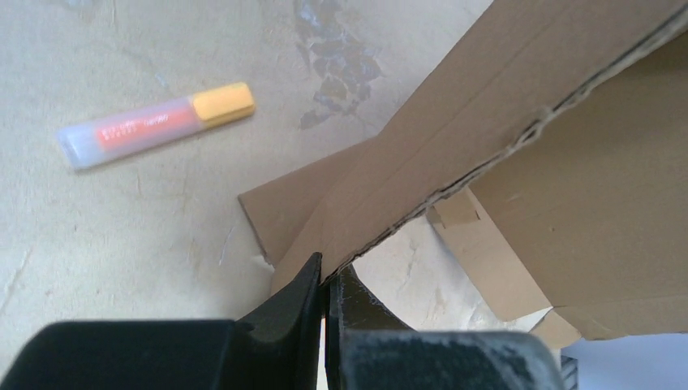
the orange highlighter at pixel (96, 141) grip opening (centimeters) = 2.3
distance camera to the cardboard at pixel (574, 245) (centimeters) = 32.0
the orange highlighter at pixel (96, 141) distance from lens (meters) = 0.192
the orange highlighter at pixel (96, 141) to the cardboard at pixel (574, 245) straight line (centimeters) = 38.0
